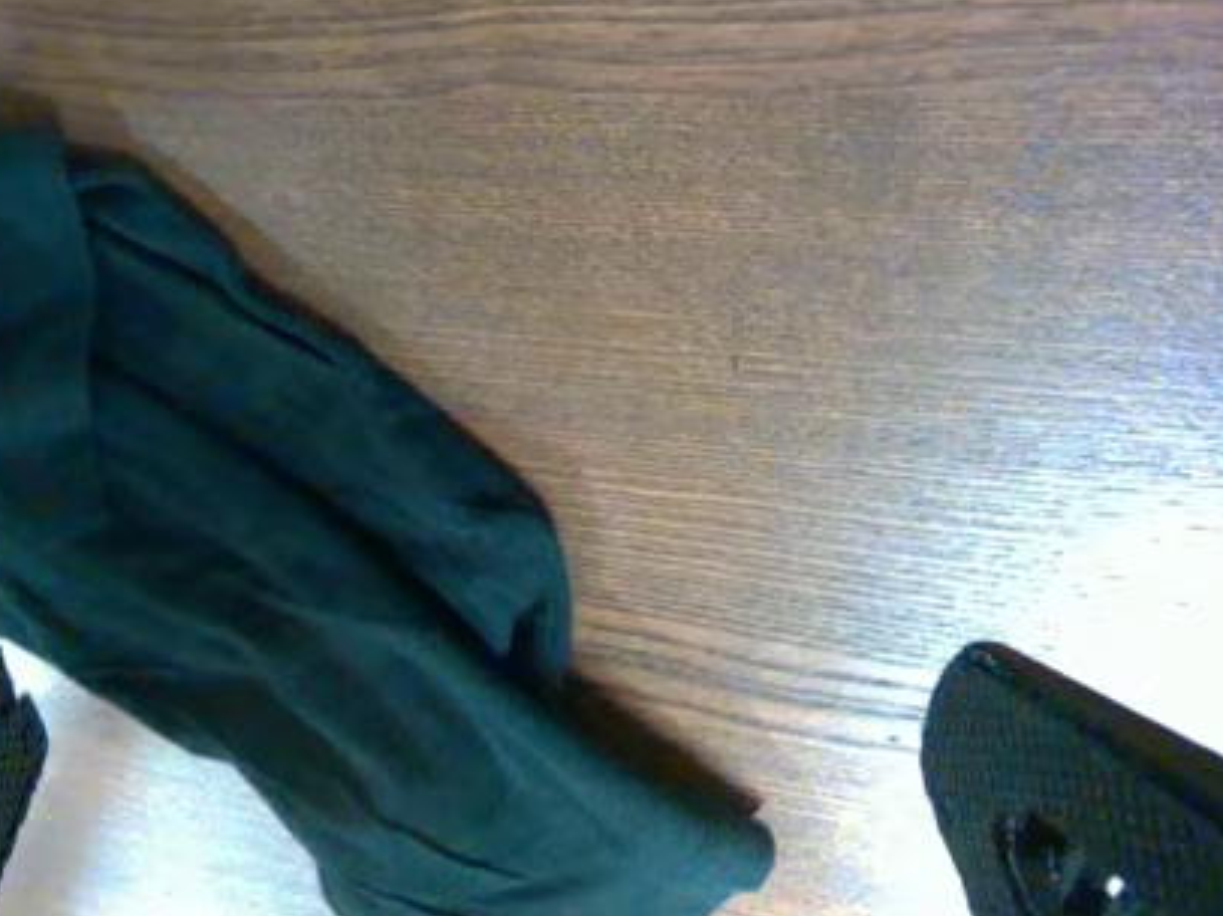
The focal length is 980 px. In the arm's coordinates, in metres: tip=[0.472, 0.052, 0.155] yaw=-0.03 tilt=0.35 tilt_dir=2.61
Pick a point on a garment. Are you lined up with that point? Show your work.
Garment: at (146, 471)
Where the gripper would land: (677, 419)
Offset right in the image ≈ -0.154 m
Offset up in the image ≈ -0.028 m
Image right, in the arm's axes = (cos(yaw), sin(yaw)) = (cos(-0.03), sin(-0.03)) = (1.000, -0.030)
Image up, in the arm's axes = (-sin(yaw), cos(yaw)) = (0.030, 1.000)
Move = offset right * image right + offset up * image up = -0.154 * (1.000, -0.030) + (-0.028) * (0.030, 1.000) = (-0.155, -0.023) m
Target = tip + move = (0.472, 0.052) + (-0.155, -0.023) = (0.317, 0.029) m
Distance to move = sqrt((-0.155)^2 + (-0.023)^2) = 0.157 m
Lined up (within 0.02 m)? 0.157 >= 0.02, so no
